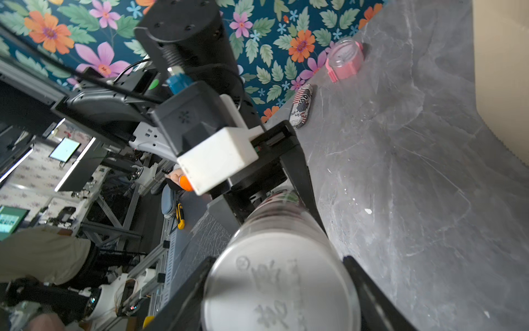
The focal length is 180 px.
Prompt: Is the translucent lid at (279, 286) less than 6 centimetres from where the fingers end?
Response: yes

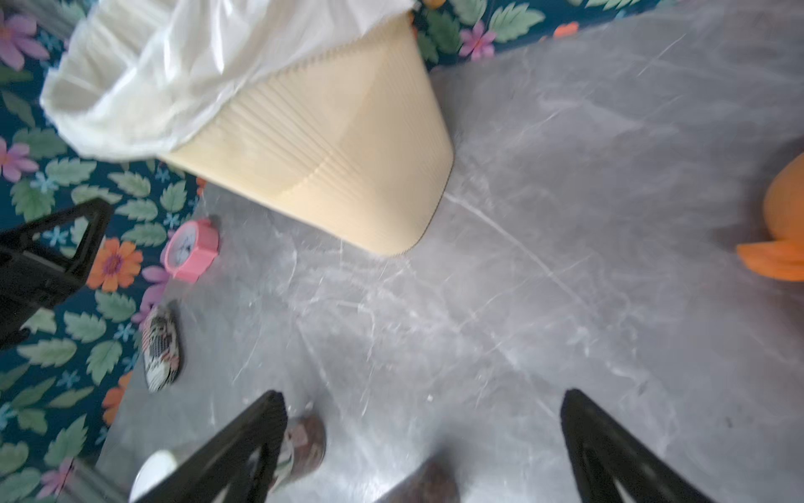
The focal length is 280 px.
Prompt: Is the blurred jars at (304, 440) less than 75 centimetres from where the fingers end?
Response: yes

